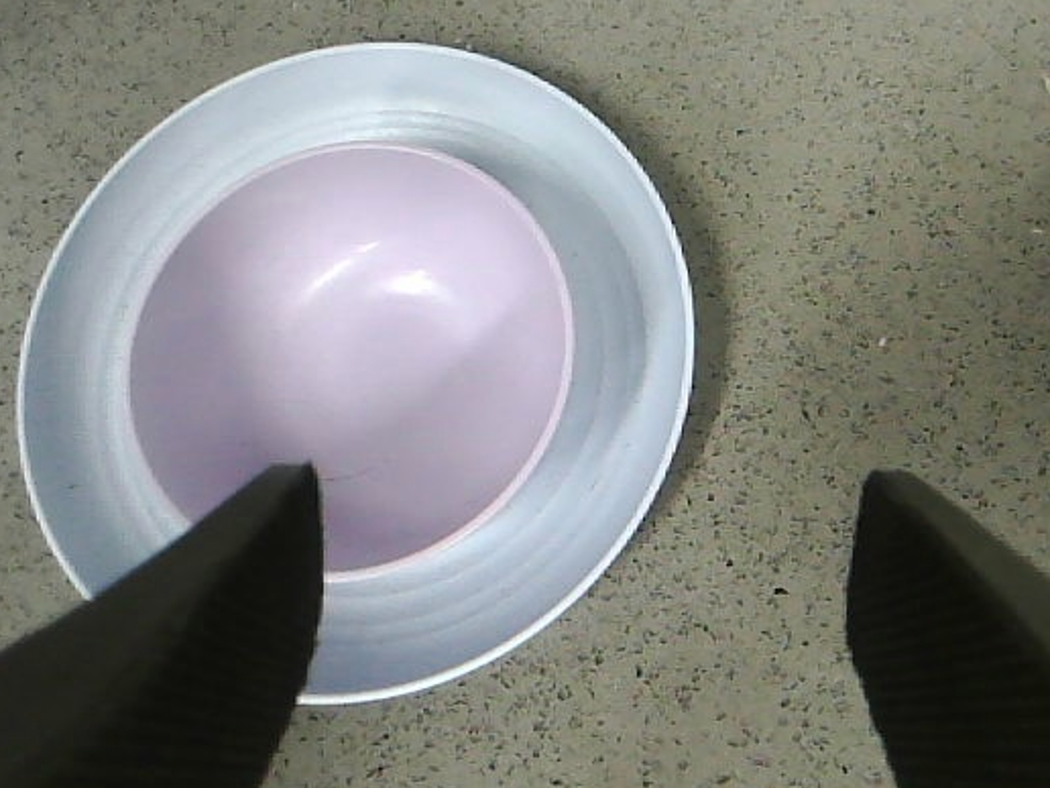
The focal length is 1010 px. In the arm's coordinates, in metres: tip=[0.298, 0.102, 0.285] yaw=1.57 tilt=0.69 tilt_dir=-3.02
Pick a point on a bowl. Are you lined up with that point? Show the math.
Bowl: at (428, 601)
Where the gripper would land, going straight down: (650, 585)
Gap right in the image ≈ -0.070 m
Gap up in the image ≈ -0.006 m
Image right, in the arm's axes = (cos(yaw), sin(yaw)) = (cos(1.57), sin(1.57)) = (0.001, 1.000)
Image up, in the arm's axes = (-sin(yaw), cos(yaw)) = (-1.000, 0.001)
Move = gap right * image right + gap up * image up = -0.070 * (0.001, 1.000) + (-0.006) * (-1.000, 0.001) = (0.006, -0.070) m
Goal = tip + move = (0.298, 0.102) + (0.006, -0.070) = (0.304, 0.032) m
Length of the move = sqrt(0.006^2 + (-0.070)^2) = 0.070 m
Lined up (within 0.02 m)? 0.070 >= 0.02, so no
